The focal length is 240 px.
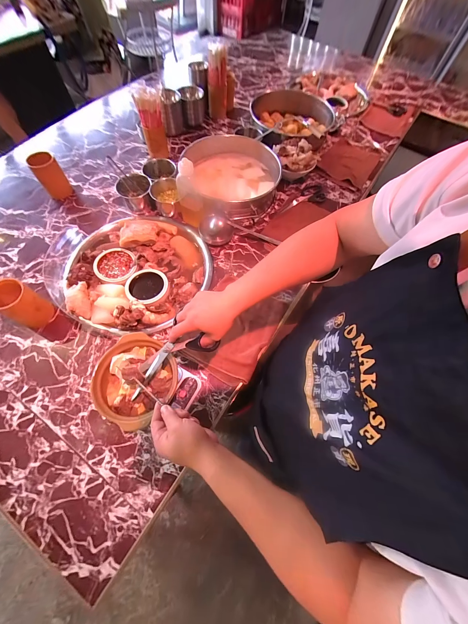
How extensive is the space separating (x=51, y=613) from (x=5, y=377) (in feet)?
3.93

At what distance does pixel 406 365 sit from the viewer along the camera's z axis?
0.661 ft

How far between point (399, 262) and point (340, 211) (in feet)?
0.65

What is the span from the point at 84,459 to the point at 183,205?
0.74m

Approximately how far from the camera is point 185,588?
105.7 centimetres

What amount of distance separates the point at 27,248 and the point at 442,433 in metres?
1.04

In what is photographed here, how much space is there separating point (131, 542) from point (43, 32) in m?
2.87

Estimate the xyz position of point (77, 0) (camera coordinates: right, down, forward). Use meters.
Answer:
(-1.091, -2.169, 1.682)

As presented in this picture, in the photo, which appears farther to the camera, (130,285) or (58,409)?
(130,285)

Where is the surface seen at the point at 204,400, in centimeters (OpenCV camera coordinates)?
(-7.5, 22.2, 60.7)

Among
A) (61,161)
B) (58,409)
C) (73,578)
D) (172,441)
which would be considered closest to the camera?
(172,441)

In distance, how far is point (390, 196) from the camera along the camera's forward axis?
303mm

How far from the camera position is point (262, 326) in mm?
709

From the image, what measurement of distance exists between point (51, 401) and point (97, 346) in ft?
0.53

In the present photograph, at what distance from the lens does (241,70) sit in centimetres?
139.3

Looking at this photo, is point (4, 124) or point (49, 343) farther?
point (4, 124)

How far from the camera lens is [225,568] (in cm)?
108.7

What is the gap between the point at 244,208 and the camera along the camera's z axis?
0.82 meters

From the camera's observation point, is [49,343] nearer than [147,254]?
Yes

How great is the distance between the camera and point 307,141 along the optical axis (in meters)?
0.95

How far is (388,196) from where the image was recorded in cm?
30.5

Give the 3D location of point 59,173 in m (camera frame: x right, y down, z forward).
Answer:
(-0.600, -0.477, 0.831)

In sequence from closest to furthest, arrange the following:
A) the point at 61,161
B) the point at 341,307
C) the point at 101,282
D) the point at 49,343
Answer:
the point at 341,307 < the point at 49,343 < the point at 101,282 < the point at 61,161
